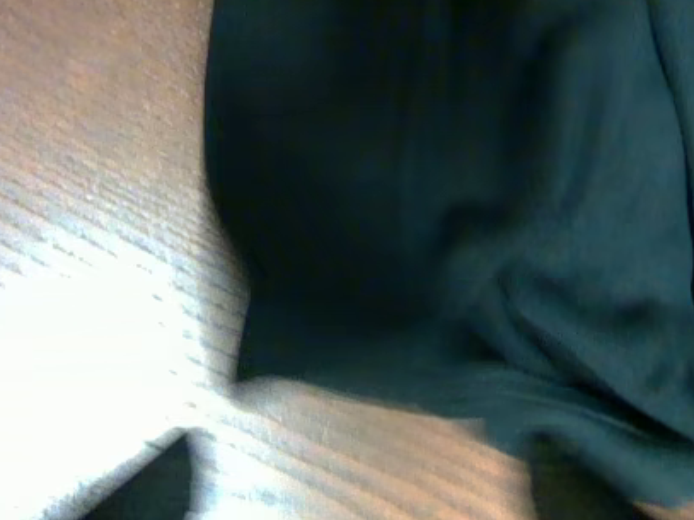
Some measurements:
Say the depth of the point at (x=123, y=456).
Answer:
7.2 inches
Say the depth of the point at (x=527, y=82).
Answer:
7.4 inches
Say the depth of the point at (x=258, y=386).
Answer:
7.3 inches
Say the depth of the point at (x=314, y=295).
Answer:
7.3 inches
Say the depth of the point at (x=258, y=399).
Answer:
7.4 inches
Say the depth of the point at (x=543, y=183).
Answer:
7.6 inches
